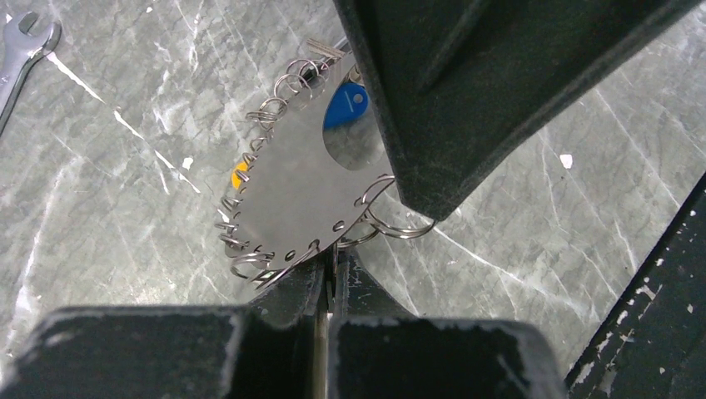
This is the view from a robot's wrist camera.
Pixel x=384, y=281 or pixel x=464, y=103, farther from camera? Pixel x=384, y=281
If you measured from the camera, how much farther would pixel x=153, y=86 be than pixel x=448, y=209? Around 14.8 centimeters
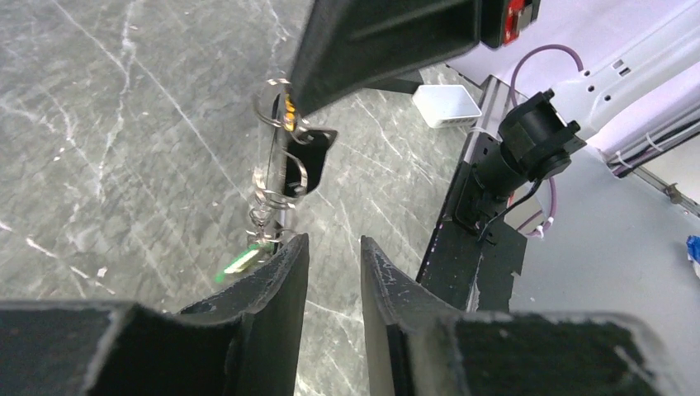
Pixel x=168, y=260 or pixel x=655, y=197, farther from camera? Pixel x=655, y=197
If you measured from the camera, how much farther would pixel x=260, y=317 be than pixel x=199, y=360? Around 2.1 centimeters
